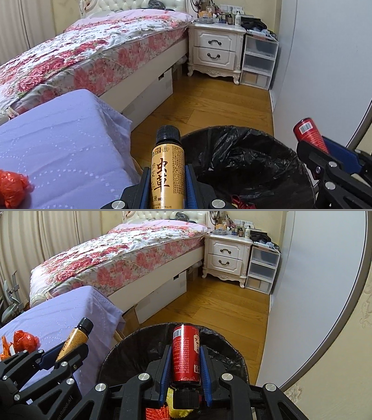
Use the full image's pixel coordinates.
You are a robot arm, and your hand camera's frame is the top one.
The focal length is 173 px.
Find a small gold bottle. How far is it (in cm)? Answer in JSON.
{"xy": [167, 179], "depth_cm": 10.0}
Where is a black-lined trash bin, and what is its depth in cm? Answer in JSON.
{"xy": [263, 159], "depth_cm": 27.9}
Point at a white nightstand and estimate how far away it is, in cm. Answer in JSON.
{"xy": [217, 50], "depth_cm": 143.4}
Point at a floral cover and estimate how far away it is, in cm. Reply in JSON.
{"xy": [87, 61], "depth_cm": 60.7}
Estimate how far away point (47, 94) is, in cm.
47.4
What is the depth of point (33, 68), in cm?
49.6
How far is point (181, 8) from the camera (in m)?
1.590
